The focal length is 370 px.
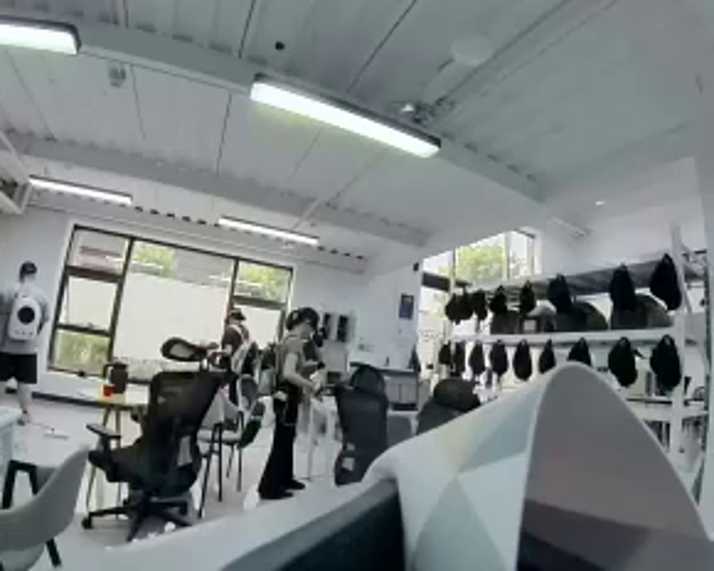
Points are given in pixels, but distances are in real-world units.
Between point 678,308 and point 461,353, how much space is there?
168.5cm

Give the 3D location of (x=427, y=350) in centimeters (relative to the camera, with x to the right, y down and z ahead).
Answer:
(108.3, 101.6, 563.0)

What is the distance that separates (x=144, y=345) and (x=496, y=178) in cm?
449.0

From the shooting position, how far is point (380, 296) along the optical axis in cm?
548.4

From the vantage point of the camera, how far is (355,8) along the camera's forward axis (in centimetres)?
165.5

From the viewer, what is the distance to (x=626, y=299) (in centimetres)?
170.6

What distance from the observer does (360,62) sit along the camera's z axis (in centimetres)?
203.5

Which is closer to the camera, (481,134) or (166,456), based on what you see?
(166,456)

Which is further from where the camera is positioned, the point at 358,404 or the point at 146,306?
the point at 146,306

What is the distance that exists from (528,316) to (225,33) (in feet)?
8.737

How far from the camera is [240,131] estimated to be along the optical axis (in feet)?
9.526

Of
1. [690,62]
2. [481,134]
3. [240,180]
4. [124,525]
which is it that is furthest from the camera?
[240,180]

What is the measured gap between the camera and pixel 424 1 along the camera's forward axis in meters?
1.550

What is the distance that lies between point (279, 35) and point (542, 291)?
2.335m

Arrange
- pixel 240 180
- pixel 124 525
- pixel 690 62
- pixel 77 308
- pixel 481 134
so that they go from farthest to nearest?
pixel 77 308 → pixel 240 180 → pixel 481 134 → pixel 124 525 → pixel 690 62

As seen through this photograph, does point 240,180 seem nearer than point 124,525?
No

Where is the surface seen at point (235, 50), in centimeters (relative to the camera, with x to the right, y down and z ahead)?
(-75.4, -141.4, 201.8)

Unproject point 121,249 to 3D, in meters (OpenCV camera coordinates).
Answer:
(-3.150, -0.493, 4.617)

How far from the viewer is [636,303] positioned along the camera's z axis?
170.5 centimetres

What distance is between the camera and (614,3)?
1.263 meters

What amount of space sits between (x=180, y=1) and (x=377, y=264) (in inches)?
159.02

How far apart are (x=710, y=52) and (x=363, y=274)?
15.285 feet

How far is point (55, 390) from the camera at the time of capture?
4148mm
